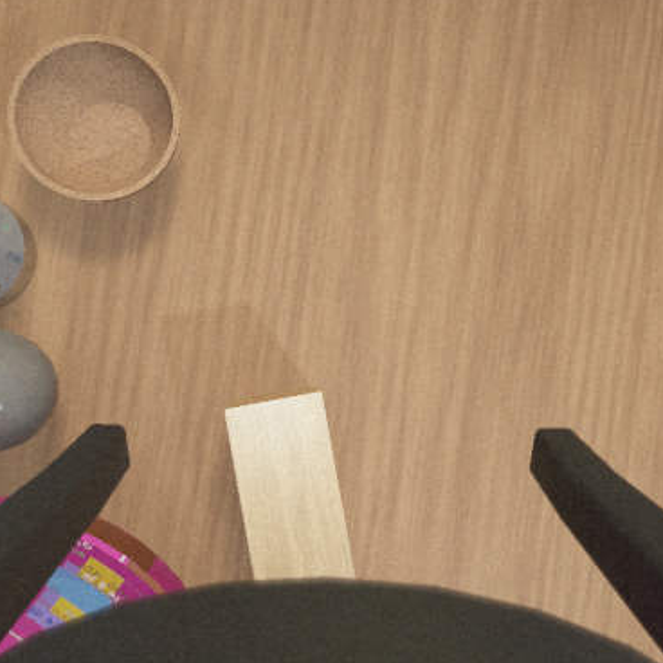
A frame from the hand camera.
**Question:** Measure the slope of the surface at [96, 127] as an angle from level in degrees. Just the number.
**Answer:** 0

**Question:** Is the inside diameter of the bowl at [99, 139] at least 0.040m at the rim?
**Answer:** Yes

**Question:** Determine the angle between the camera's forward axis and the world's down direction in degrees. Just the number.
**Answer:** 8

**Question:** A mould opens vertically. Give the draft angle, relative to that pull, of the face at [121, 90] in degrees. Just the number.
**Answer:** 42

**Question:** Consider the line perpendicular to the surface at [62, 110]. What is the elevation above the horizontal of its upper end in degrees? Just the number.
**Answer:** 41

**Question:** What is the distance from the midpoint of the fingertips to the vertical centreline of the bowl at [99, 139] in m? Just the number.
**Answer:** 0.171

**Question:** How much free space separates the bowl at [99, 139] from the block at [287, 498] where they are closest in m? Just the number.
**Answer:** 0.113

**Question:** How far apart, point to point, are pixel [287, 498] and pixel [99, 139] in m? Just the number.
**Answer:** 0.211

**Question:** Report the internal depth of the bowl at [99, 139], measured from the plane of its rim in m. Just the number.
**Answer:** 0.027

